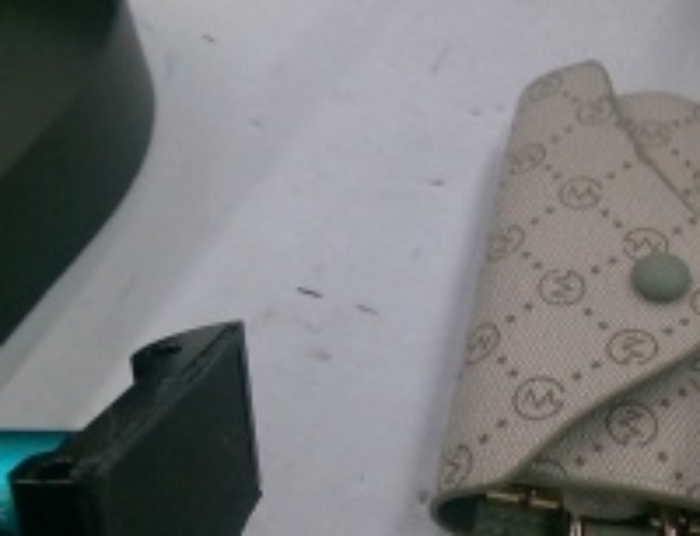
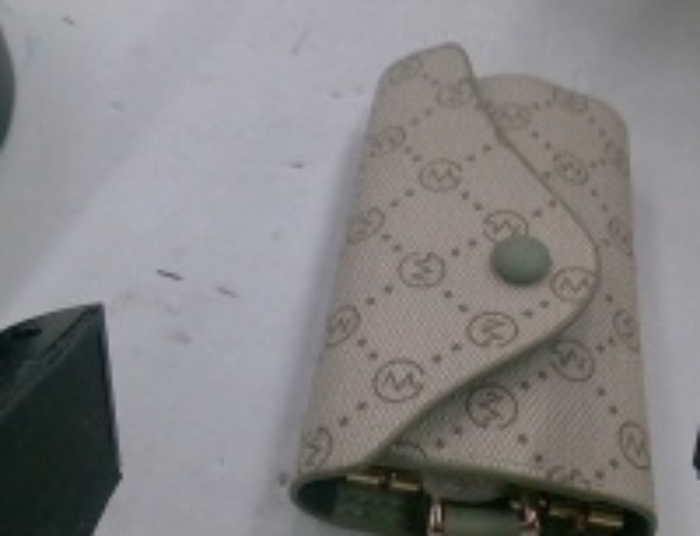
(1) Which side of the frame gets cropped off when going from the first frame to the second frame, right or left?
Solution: left
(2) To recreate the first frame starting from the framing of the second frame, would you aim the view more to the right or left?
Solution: left
